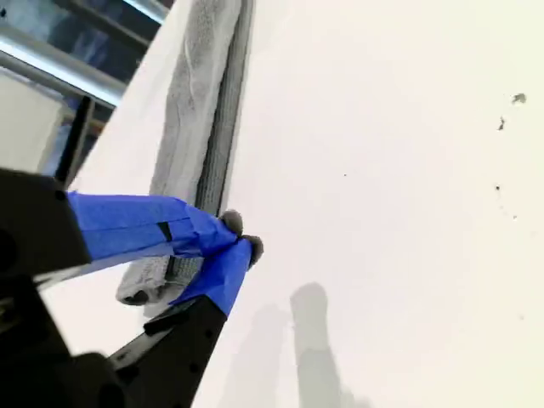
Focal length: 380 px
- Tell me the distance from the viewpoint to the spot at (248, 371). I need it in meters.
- 0.17 meters
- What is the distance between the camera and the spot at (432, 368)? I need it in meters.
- 0.11 meters
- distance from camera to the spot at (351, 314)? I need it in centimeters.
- 14 centimeters
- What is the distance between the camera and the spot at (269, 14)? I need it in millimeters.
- 287 millimeters
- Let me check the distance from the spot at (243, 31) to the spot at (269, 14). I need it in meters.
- 0.03 meters
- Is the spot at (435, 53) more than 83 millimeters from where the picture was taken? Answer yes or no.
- Yes
